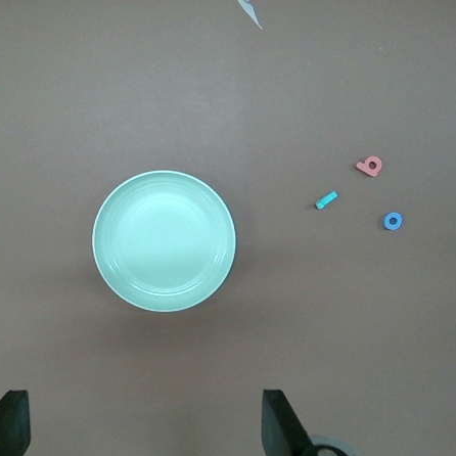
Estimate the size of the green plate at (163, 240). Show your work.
True size: about 19.5 cm
Opposite edges: (92, 241), (234, 241)
Size in pixels = 234 - 92 = 142 px
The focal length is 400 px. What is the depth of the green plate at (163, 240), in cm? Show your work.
Distance from the camera = focal length * true size / size in pixels = 400 * 19.5 / 142 = 54.9 cm
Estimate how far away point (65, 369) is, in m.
0.607
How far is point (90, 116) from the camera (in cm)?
54.0
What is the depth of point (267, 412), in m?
0.141
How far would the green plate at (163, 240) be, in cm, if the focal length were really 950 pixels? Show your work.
Distance from the camera = focal length * true size / size in pixels = 950 * 19.5 / 142 = 130.5 cm
